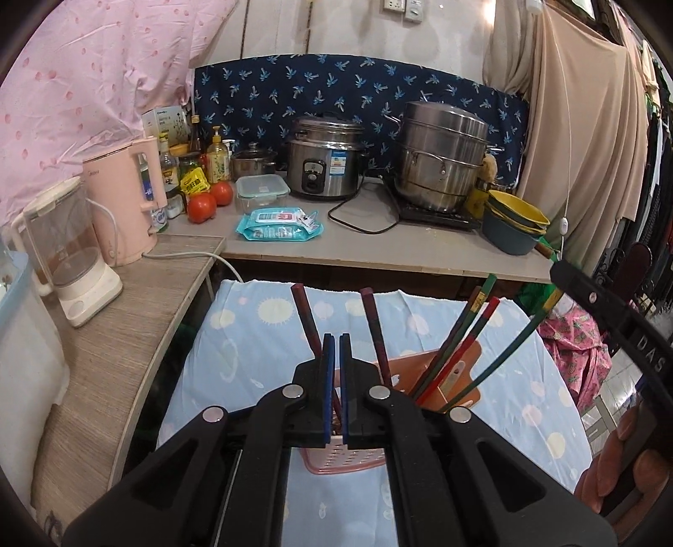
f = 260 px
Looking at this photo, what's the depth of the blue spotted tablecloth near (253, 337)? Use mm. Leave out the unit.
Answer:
378
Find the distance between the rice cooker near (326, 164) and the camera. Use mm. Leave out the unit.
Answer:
712
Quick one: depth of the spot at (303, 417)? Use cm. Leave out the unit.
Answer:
7.0
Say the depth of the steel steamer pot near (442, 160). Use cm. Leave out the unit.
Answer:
61.5
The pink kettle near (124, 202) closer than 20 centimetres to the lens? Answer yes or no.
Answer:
no
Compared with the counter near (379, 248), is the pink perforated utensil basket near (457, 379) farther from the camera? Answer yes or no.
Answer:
no
